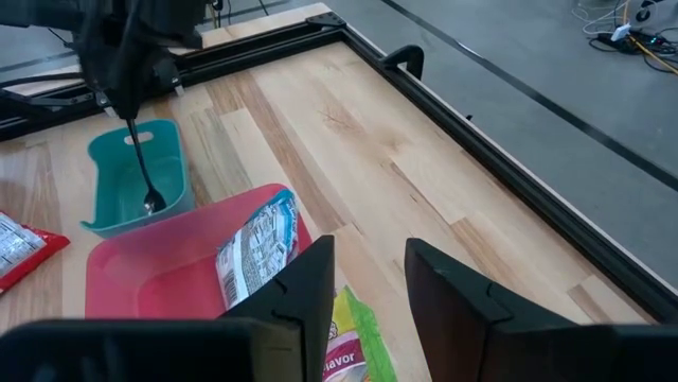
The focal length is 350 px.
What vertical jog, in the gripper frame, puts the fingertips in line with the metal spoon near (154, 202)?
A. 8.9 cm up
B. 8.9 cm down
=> B
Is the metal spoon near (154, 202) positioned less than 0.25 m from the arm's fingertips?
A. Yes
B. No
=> B
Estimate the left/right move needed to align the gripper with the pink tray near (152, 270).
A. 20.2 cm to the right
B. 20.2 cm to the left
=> B
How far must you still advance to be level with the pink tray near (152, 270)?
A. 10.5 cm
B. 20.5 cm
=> B
